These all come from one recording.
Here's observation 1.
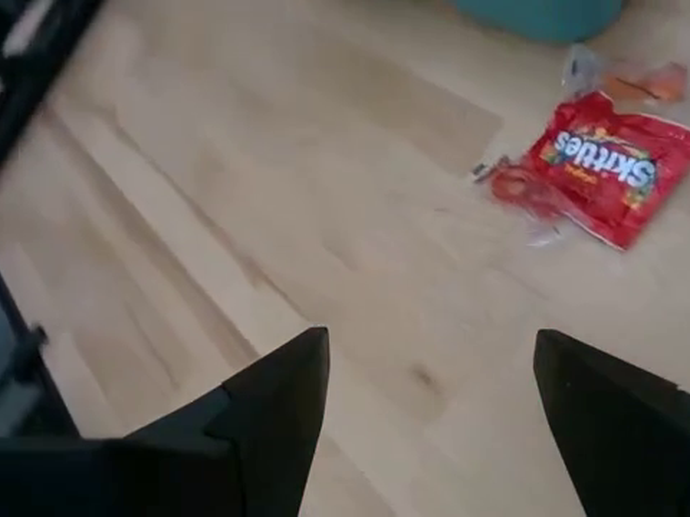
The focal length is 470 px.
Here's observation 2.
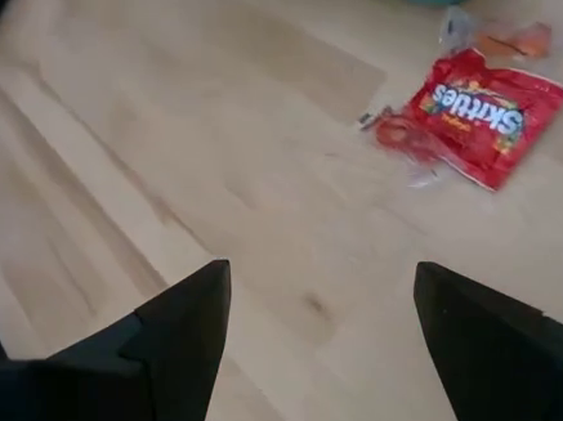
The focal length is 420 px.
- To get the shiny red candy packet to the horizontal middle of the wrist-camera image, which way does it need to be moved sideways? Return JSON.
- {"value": "left"}
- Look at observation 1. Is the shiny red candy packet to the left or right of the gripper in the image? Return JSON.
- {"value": "right"}
